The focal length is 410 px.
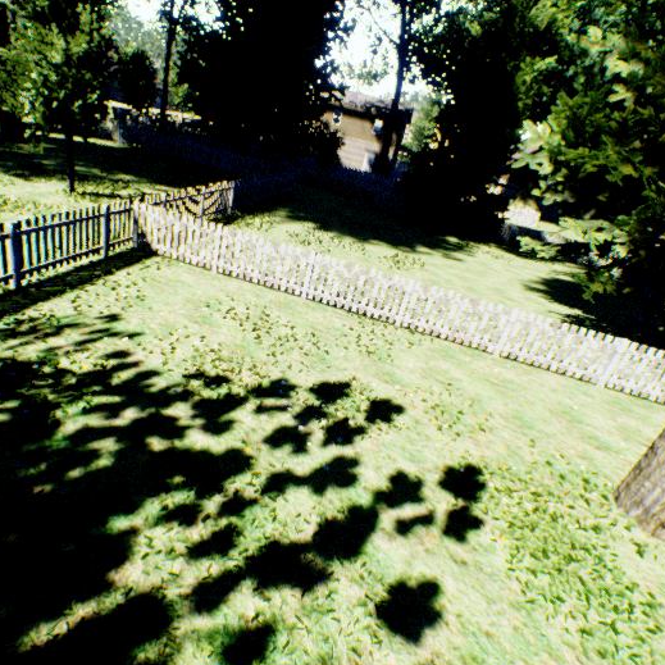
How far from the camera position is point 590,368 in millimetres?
9948

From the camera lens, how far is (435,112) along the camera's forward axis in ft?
220

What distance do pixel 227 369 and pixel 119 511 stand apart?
117 inches

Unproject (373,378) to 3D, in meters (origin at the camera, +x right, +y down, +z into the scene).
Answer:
(0.79, 0.87, 8.05)

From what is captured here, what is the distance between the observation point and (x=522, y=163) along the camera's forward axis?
13163 mm

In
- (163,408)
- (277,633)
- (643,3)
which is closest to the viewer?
(277,633)

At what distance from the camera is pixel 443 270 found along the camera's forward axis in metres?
16.5

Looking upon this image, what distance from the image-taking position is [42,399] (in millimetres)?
5530

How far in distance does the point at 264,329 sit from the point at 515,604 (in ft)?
20.0

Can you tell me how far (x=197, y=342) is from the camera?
299 inches

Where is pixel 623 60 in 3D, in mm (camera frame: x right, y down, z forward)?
(24087, -22569, 33190)

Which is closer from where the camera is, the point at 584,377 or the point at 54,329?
the point at 54,329

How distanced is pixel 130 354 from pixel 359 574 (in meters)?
4.92

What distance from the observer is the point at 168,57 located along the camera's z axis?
32.2 m

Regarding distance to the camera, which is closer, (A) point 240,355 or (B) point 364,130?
(A) point 240,355

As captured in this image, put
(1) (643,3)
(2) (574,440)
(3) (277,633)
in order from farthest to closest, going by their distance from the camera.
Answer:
(1) (643,3) → (2) (574,440) → (3) (277,633)

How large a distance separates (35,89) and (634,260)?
17.1m

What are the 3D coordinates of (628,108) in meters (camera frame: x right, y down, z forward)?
(7.35, -5.59, 10.03)

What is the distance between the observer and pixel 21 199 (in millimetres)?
12402

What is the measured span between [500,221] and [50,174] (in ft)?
75.2

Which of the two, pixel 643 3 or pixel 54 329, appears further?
pixel 643 3

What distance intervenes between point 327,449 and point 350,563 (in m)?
1.68

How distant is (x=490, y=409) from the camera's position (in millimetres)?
8074
